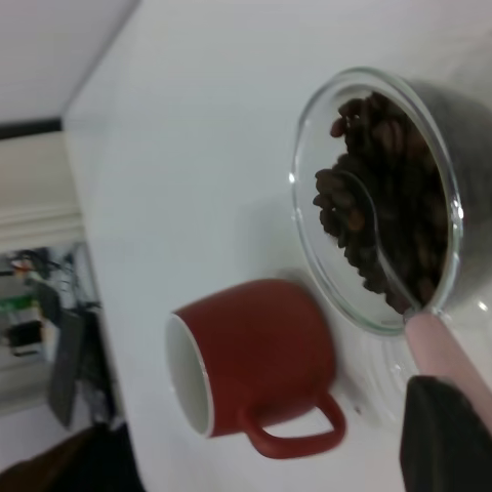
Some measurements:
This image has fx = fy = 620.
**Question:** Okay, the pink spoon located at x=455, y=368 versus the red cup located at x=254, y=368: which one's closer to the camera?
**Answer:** the pink spoon

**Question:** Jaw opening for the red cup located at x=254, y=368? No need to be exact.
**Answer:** ~110 mm

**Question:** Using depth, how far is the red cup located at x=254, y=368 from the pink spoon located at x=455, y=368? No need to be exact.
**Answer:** ~235 mm

